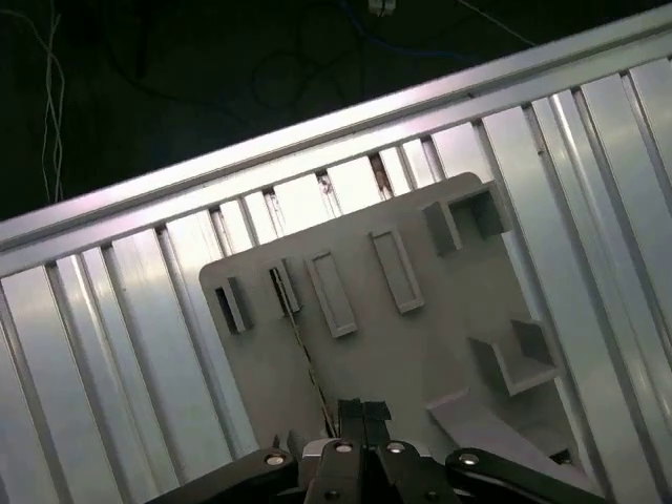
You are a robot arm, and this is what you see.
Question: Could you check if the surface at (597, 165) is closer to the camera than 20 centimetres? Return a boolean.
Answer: False

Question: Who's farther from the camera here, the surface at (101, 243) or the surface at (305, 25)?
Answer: The surface at (305, 25).

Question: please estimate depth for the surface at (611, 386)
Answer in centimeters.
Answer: 29.7 centimetres.

